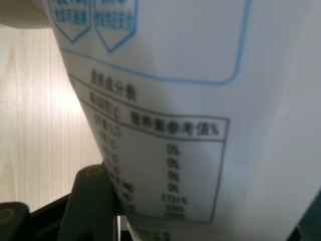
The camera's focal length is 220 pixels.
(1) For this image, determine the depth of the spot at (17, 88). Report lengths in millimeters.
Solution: 166 millimeters.
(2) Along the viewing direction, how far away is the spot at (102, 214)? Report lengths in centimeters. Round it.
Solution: 7 centimeters.
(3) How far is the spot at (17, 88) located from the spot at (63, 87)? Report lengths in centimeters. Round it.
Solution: 6 centimeters.
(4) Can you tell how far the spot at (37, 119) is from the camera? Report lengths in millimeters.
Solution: 190 millimeters.
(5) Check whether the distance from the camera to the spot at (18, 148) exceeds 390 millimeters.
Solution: No.
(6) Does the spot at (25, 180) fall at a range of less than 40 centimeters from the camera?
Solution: Yes.
